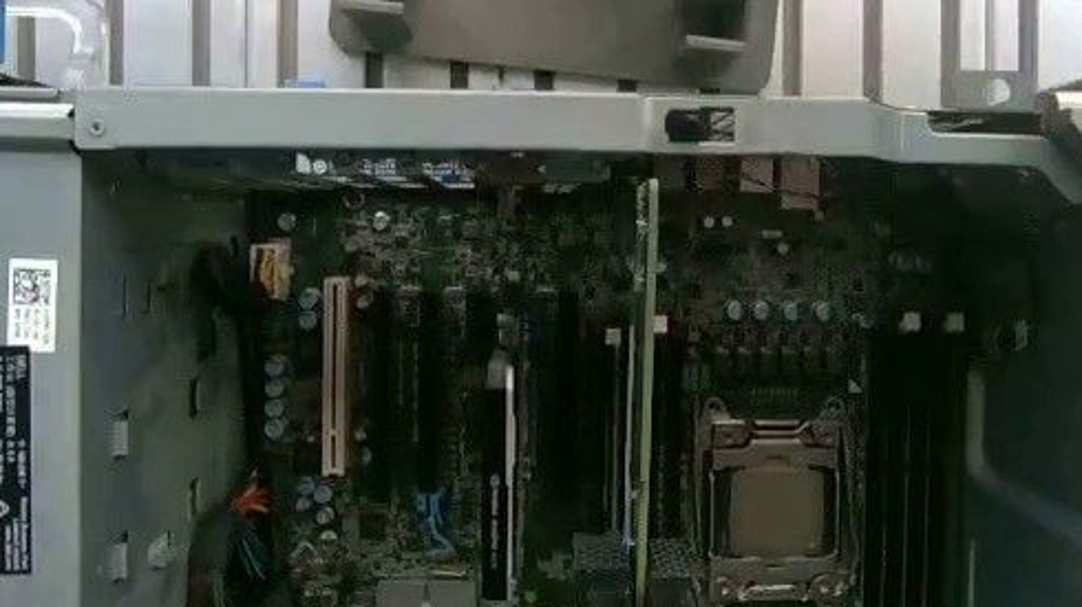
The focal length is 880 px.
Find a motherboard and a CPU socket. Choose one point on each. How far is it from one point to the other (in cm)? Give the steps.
Motherboard: pixel (548, 396), depth ~ 39.7 cm
CPU socket: pixel (773, 484), depth ~ 39.7 cm
Offset in the image plane ~ 11.0 cm
Depth offset = 39.7 - 39.7 = 0.0 cm
Straight-line distance = sqrt(offset in the image plane**2 + depth offset**2) = sqrt(11.0**2 + 0.0**2) = 11.0 cm
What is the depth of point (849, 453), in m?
0.405
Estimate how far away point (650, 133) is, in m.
0.248
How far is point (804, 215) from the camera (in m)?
0.403
